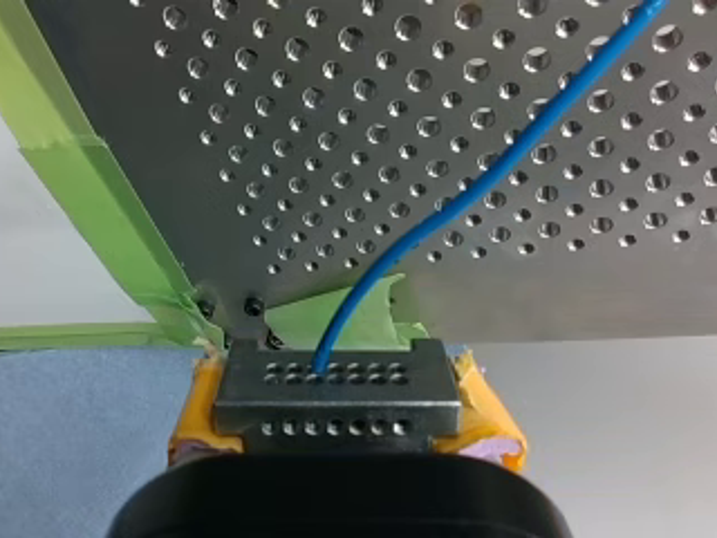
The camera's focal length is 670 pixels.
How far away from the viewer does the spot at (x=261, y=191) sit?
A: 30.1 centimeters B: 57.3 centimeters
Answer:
A
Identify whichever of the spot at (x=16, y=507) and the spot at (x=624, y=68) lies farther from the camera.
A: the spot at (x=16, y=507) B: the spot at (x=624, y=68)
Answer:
A
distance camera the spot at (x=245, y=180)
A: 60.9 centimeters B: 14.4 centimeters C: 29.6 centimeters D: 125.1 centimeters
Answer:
C
